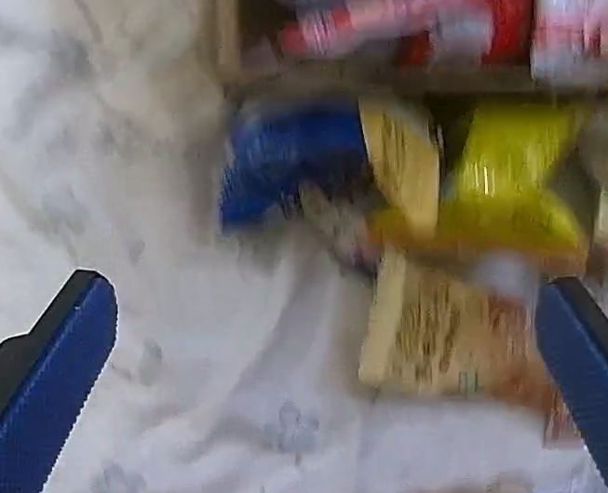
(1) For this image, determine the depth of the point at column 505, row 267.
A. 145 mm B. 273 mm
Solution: B.
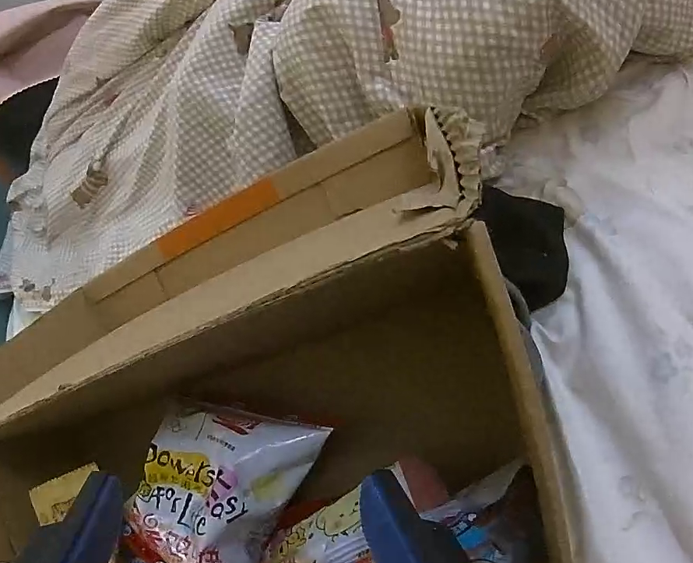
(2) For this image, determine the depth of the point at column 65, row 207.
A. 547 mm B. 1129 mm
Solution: A.
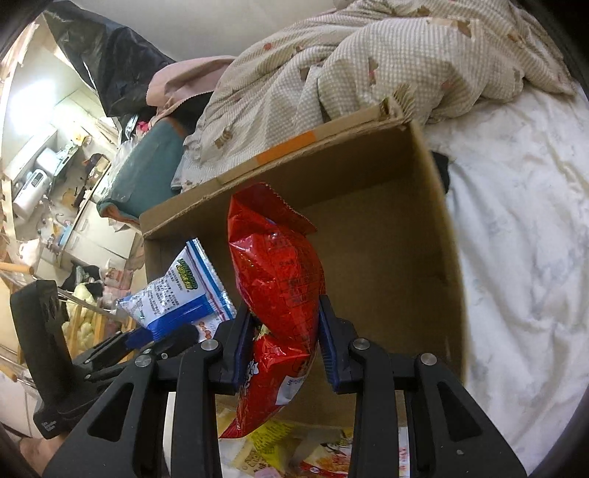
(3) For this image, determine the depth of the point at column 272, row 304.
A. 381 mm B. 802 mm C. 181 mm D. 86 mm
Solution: D.
